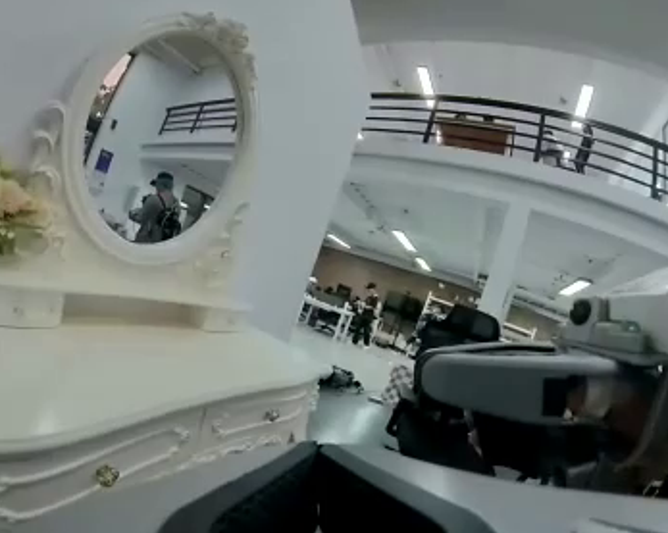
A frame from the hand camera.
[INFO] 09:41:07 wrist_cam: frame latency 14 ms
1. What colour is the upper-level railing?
Black
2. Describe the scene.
A pale dressing table with an ornate mirror stands on the left of a large indoor space. Behind it are people and furniture on the lower floor, with a railed upper level above. Dark and grey equipment fills the lower right.
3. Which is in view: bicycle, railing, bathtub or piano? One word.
Railing
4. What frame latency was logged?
14 ms
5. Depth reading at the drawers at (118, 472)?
~30.1 cm.
